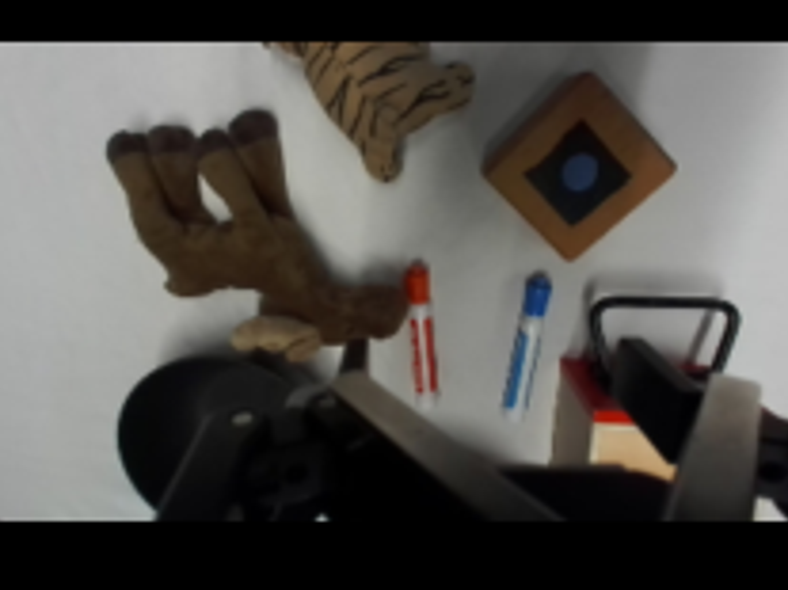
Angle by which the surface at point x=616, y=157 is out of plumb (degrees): 88
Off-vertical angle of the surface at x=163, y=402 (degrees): 32
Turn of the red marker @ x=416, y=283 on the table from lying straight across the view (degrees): 84
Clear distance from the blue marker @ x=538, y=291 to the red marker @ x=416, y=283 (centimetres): 5.8
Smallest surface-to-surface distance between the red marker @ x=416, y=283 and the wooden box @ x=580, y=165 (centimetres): 8.0
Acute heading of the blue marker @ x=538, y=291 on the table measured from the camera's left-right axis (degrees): 86
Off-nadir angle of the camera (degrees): 20
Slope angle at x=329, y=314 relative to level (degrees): 7
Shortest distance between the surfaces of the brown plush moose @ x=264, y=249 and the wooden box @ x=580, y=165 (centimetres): 9.9
